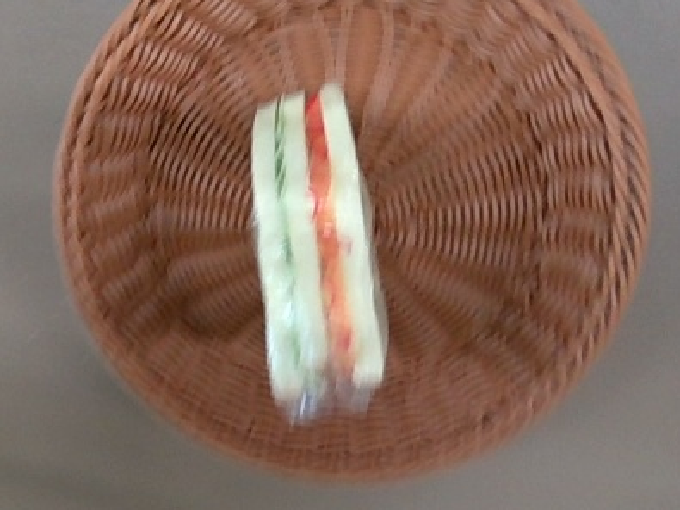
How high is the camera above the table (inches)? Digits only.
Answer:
15
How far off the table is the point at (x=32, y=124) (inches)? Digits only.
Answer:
0
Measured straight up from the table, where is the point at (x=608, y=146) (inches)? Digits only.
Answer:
2
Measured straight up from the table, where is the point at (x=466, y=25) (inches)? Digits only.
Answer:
1
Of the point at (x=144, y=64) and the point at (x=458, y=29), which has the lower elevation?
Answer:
point at (x=458, y=29)
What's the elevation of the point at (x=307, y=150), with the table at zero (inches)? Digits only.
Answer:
2
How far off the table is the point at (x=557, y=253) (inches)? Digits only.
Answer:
1
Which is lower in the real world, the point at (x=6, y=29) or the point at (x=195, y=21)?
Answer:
point at (x=6, y=29)
